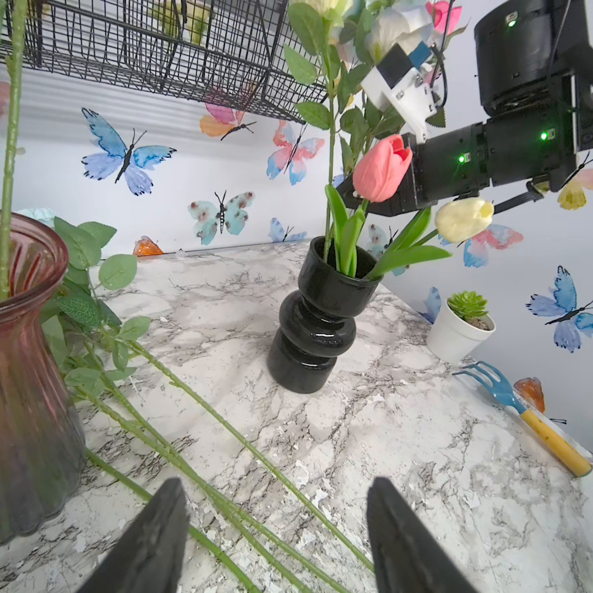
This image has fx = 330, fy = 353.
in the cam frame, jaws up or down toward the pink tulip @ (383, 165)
up

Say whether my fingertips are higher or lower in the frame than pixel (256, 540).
Higher.

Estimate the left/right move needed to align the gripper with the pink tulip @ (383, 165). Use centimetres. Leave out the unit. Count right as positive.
+7.9

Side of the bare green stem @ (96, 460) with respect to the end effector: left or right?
left

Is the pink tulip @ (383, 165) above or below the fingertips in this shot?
Above.

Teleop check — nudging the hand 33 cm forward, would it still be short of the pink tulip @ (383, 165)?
No.

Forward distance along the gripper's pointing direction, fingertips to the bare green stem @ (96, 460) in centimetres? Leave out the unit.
15.4

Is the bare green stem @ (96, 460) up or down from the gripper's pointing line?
down

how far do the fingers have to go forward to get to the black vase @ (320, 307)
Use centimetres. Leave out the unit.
27.3

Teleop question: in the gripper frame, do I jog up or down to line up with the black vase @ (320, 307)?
down

